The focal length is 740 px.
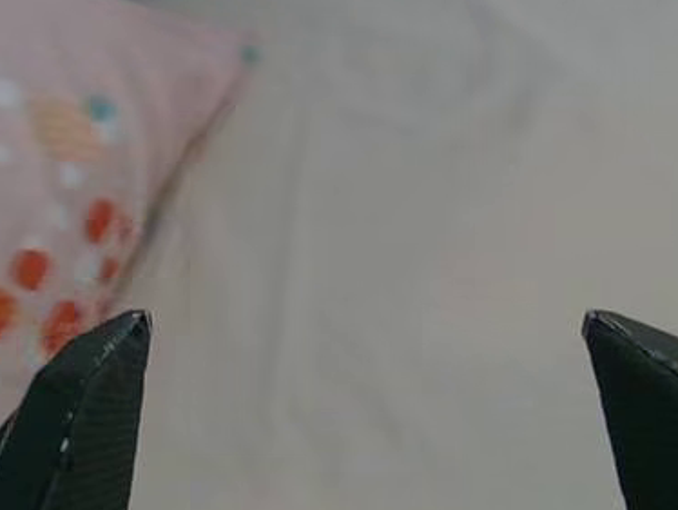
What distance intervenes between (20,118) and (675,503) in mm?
542

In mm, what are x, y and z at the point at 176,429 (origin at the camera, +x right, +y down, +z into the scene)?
(-106, 113, 474)

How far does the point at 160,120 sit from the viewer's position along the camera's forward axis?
0.655 metres

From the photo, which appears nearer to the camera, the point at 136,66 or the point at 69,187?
the point at 69,187

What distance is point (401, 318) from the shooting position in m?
0.485

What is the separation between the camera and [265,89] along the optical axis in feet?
2.602

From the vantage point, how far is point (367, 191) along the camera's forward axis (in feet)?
1.953

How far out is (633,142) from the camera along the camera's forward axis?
547mm

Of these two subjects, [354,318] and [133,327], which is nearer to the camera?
[133,327]

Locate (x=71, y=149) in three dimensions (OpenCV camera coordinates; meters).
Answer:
(-0.208, -0.082, 0.557)

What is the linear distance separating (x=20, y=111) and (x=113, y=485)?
1.693 ft

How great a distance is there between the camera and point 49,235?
1.711ft

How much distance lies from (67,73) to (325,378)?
0.338 meters

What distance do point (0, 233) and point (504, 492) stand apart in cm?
36.2

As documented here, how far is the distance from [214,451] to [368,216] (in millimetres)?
215

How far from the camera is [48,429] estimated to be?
3.06 inches

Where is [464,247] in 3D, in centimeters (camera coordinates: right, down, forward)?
(8.8, -0.5, 51.5)

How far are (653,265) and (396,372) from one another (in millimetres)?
172

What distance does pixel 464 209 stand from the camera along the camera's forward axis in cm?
54.4

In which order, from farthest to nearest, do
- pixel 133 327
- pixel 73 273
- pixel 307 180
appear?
pixel 307 180, pixel 73 273, pixel 133 327

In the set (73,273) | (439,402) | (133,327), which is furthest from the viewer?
(73,273)

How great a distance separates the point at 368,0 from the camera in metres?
0.880

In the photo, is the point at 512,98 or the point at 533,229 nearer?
the point at 533,229
